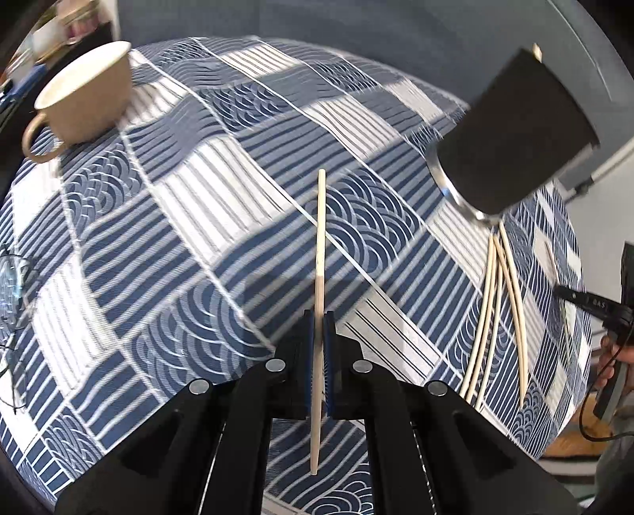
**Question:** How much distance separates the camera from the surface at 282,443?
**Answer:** 10.7 cm

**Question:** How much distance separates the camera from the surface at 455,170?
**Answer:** 18.9 cm

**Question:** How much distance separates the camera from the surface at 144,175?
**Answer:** 13.9 cm

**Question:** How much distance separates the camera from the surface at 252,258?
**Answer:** 14.1 cm

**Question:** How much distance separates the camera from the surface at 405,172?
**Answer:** 20.2 cm

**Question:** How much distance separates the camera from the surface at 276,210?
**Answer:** 15.6 cm

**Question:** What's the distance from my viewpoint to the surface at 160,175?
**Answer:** 14.2 cm

